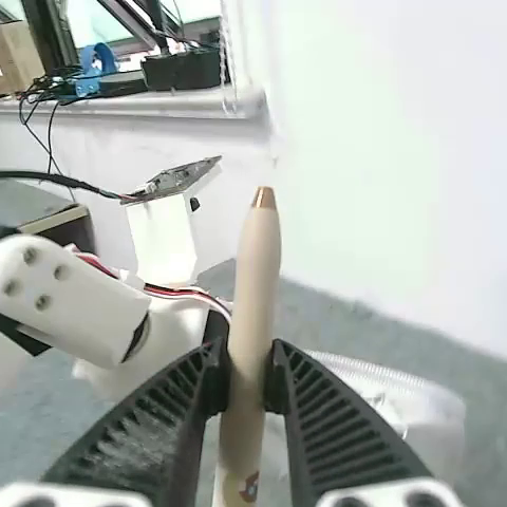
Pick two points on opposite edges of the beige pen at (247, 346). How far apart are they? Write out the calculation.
Real size ≈ 1.1 cm
Edge pixels: (229, 345), (270, 349)
Size in pixels = √((270 - 229)² + (349 - 345)²) = 41 px
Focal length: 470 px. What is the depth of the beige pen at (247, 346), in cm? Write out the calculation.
Depth = focal length · real size / size in pixels = 470 · 1.1 / 41 = 12.6 cm
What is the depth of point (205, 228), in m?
0.800
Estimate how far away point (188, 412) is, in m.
0.097
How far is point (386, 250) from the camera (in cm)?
55.2
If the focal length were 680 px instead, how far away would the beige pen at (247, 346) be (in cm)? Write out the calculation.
Depth = focal length · real size / size in pixels = 680 · 1.1 / 41 = 18.2 cm
